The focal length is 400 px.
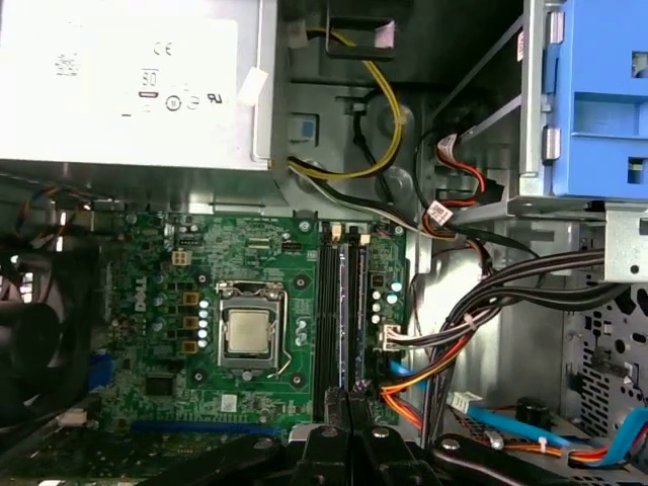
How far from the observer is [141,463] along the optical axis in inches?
9.85

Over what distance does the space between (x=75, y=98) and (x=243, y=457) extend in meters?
0.16

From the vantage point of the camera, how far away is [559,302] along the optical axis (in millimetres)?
221

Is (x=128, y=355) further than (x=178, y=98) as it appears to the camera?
Yes

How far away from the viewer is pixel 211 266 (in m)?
0.31

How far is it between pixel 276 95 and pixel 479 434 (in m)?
0.24

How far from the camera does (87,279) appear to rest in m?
0.25

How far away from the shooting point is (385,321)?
0.978 feet

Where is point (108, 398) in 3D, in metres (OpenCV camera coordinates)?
(-0.164, 0.115, 0.304)

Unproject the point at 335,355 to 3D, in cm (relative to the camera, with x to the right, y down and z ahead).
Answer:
(1.0, 8.2, 30.5)

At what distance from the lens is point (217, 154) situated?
6.56 inches

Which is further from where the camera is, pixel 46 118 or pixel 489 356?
pixel 489 356

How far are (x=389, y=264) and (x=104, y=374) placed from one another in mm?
230

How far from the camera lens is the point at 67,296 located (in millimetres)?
234

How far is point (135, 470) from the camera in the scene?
0.797 ft

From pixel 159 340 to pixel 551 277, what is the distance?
1.057 feet

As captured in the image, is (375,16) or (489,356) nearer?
(375,16)
